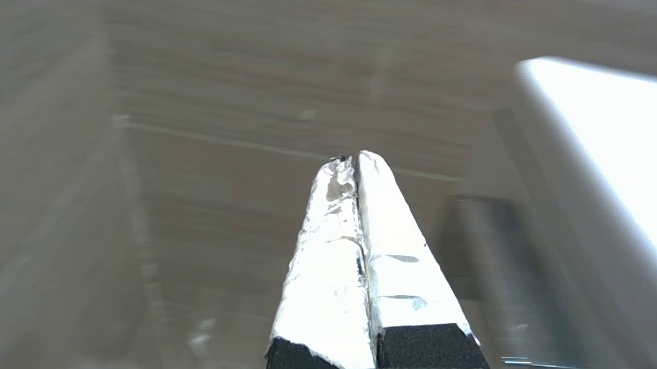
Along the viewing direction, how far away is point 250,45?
354 millimetres
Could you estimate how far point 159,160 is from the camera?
426 millimetres
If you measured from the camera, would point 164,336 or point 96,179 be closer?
point 96,179
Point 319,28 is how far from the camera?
340 millimetres
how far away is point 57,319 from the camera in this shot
331 millimetres
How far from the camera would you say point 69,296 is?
349 millimetres
